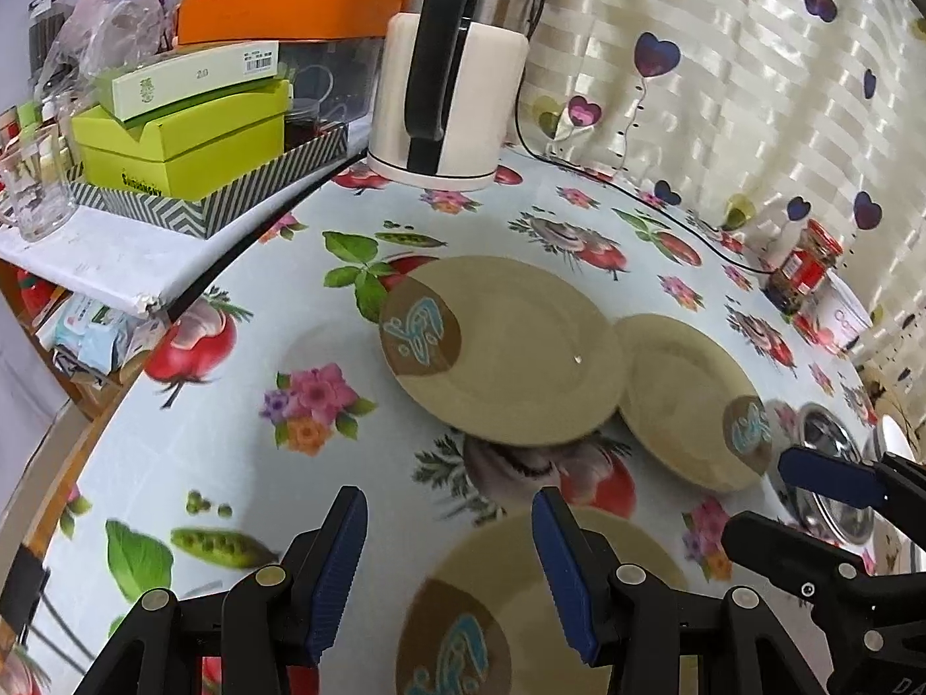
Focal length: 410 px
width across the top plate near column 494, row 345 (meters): 0.147
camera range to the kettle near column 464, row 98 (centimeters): 29.4
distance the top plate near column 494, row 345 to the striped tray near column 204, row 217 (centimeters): 24.4
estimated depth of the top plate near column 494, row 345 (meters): 0.240
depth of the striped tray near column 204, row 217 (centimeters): 25.5
